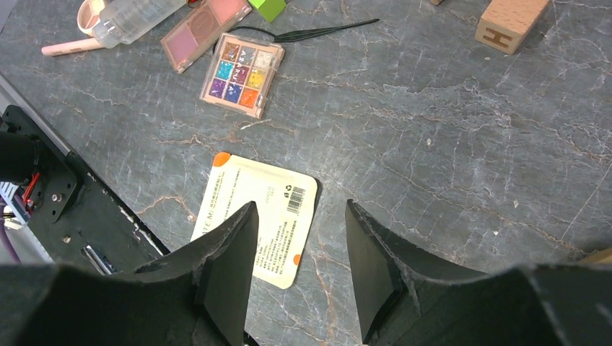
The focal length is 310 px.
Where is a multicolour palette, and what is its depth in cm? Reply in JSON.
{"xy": [247, 58], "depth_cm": 29.7}
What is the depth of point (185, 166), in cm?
32.5
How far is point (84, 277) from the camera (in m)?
0.037
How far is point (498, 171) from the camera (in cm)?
22.2
